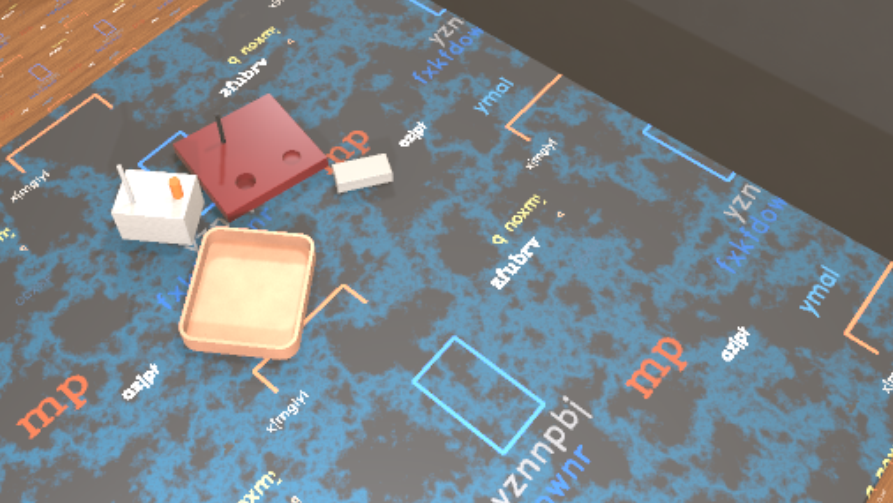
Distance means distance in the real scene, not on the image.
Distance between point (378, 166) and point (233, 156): 13.4cm
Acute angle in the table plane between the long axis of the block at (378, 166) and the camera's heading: 70 degrees
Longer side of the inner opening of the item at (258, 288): 10.3cm
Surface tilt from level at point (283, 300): 0 degrees
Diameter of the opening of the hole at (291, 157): 1.7cm
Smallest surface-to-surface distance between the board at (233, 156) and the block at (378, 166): 1.0cm
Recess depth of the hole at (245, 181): 0.8cm
